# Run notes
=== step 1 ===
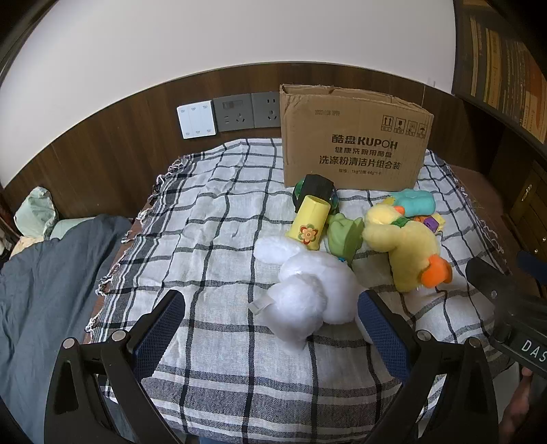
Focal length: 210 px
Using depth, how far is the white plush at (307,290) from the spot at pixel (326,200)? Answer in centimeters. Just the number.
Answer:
13.3
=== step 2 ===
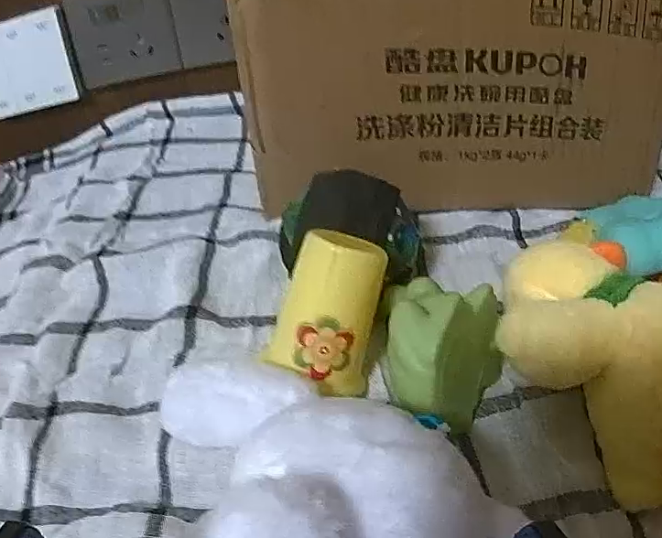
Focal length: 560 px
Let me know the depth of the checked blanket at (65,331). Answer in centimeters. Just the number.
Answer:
24.9
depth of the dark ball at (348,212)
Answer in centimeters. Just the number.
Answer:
22.5
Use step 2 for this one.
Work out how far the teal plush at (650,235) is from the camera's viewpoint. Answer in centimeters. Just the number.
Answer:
23.3
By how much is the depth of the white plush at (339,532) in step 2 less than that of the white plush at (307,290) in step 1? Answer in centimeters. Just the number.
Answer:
3.2
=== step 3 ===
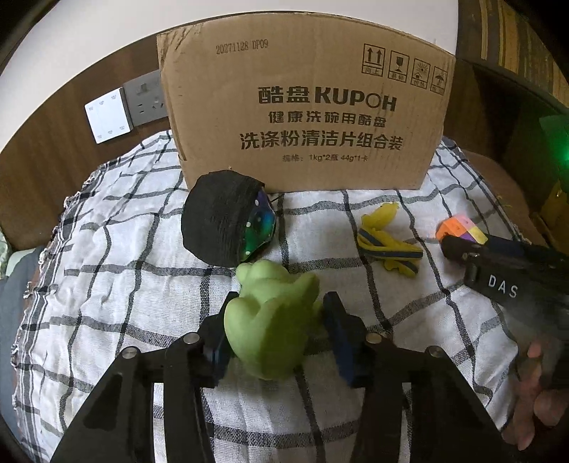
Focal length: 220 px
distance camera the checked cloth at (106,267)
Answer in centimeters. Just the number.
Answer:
14.1
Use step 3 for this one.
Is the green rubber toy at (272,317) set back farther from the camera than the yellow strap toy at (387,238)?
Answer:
No
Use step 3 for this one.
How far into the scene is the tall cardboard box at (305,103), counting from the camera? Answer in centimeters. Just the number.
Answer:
12.8
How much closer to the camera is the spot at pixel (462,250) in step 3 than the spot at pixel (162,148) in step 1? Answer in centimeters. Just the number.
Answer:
35.8
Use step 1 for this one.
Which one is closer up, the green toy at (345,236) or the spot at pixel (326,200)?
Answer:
green toy at (345,236)
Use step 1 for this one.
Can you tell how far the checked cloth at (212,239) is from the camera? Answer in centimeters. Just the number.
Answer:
26.6
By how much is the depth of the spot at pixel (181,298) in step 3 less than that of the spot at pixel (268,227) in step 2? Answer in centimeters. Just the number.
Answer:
16.6
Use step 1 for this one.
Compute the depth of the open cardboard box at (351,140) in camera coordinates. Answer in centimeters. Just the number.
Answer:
25.7
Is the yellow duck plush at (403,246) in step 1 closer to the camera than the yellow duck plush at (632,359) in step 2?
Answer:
No
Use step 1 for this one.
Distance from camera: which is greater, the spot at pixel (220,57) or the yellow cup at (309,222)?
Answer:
spot at pixel (220,57)
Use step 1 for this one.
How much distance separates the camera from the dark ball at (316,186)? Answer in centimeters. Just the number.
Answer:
24.8
